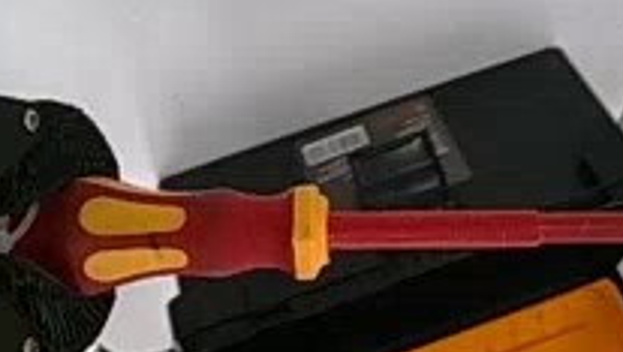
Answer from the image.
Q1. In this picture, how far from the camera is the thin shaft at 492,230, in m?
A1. About 0.172 m.

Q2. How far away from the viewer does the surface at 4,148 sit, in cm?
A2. 14.2 cm, roughly.

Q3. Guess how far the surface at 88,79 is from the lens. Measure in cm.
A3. 39.8 cm or so.

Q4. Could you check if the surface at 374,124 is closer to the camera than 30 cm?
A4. no

